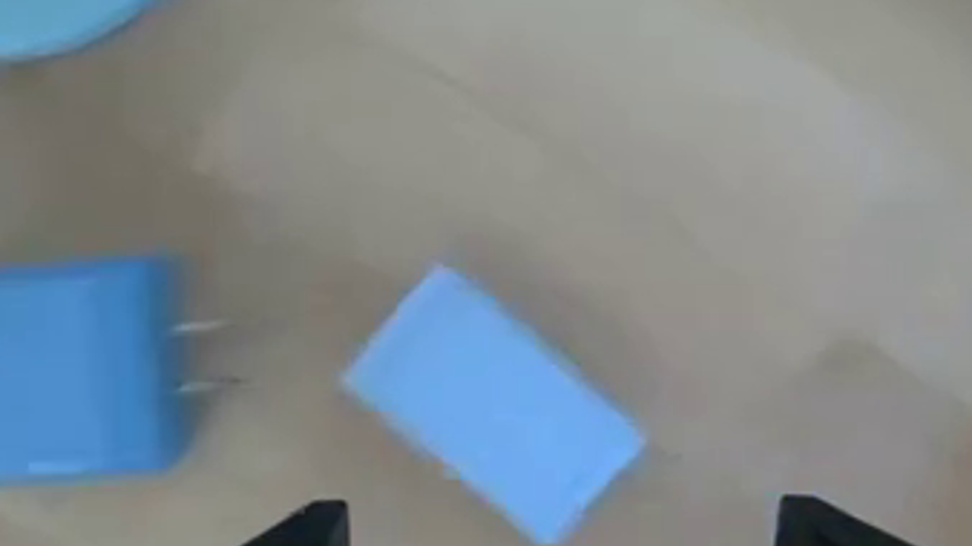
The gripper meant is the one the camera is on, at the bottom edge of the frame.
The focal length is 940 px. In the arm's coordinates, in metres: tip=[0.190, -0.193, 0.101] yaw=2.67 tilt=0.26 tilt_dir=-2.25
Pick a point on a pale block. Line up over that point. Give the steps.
Pale block: at (496, 441)
Where the gripper would land: (506, 417)
Error right in the picture: about -0.003 m
Error up in the picture: about -0.005 m
Picture right, in the arm's axes = (cos(yaw), sin(yaw)) = (cos(2.67), sin(2.67)) = (-0.891, 0.454)
Picture up, in the arm's axes = (-sin(yaw), cos(yaw)) = (-0.454, -0.891)
Move = error right * picture right + error up * picture up = -0.003 * (-0.891, 0.454) + (-0.005) * (-0.454, -0.891) = (0.005, 0.003) m
New position = tip + move = (0.190, -0.193) + (0.005, 0.003) = (0.195, -0.190) m
Length of the move = sqrt(0.005^2 + 0.003^2) = 0.006 m
Lined up to begin with (within 0.02 m)? 0.006 < 0.02, so yes
